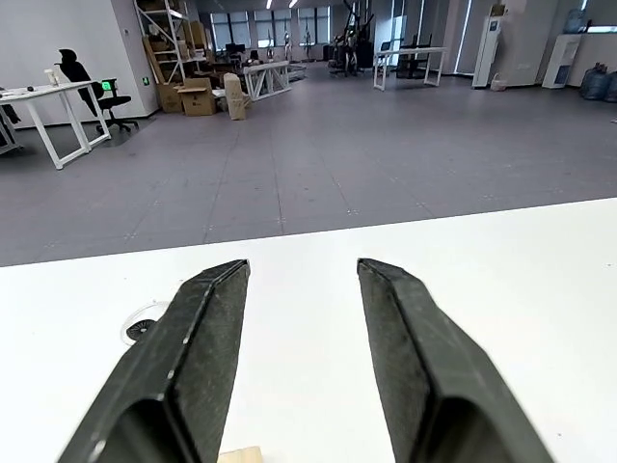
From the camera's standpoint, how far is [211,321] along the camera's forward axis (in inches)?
2.72

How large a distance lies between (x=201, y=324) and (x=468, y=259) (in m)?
0.358

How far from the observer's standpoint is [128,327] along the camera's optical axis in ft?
0.965

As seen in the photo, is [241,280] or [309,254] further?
[309,254]

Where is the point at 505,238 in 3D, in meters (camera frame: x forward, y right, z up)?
(0.378, 0.258, 0.014)

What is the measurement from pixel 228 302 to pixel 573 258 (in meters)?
0.423

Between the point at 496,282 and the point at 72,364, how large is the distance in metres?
0.424

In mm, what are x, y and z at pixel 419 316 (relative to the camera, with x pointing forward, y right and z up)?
(63, 25, -14)

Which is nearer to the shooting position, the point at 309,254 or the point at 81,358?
the point at 81,358

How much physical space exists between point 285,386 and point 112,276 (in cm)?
26.5

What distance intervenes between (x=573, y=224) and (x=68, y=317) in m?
0.627

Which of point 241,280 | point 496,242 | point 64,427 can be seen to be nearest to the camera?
point 241,280

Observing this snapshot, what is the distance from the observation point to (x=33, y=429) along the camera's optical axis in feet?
0.709

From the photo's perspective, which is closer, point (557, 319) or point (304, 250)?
point (557, 319)

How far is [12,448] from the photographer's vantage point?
0.673 ft

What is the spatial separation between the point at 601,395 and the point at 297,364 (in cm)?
23.0

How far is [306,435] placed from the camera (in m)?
0.206

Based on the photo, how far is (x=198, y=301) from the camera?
2.70 inches

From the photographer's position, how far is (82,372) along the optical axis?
0.837 ft

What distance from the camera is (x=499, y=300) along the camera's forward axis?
29.6cm

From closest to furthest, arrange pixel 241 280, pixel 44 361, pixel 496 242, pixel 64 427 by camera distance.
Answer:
pixel 241 280
pixel 64 427
pixel 44 361
pixel 496 242

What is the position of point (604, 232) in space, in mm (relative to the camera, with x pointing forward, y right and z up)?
(377, 390, 22)

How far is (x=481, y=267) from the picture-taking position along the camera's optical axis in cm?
33.7
